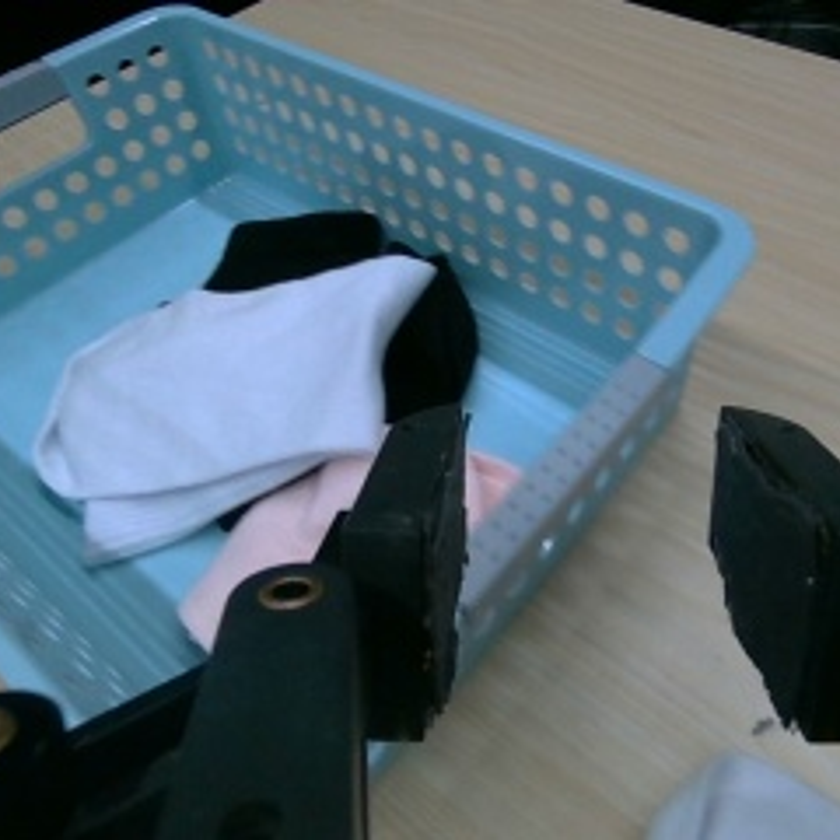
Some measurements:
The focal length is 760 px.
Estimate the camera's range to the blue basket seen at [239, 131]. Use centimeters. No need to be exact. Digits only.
37
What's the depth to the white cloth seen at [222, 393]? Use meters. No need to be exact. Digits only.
0.25
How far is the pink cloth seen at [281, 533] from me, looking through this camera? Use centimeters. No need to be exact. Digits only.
24
